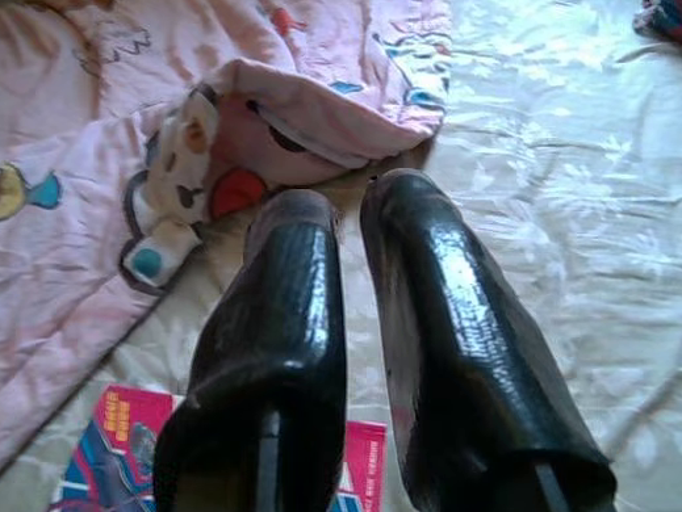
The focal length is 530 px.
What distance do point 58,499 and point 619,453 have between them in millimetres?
394

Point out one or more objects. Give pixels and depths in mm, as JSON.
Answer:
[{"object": "magazine", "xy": [95, 485], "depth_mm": 339}]

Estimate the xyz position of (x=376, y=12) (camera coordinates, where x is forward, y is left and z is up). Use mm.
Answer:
(832, -55, 386)

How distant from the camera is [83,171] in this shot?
491mm

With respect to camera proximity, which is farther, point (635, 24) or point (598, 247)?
point (635, 24)

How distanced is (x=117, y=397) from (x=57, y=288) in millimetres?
111

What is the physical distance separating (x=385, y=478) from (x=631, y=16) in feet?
3.020

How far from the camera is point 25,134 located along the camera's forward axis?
22.22 inches

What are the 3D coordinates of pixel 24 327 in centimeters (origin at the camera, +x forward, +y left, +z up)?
(40.3, 24.6, -5.6)

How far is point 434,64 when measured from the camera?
0.740 meters

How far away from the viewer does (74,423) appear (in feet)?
1.231

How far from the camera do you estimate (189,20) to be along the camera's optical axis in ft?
2.561

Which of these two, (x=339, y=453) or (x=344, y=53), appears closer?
(x=339, y=453)

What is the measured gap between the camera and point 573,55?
811 mm

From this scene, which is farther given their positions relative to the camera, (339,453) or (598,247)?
(598,247)

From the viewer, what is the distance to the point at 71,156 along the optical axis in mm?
503

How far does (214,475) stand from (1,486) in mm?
367

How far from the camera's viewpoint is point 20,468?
0.352 meters
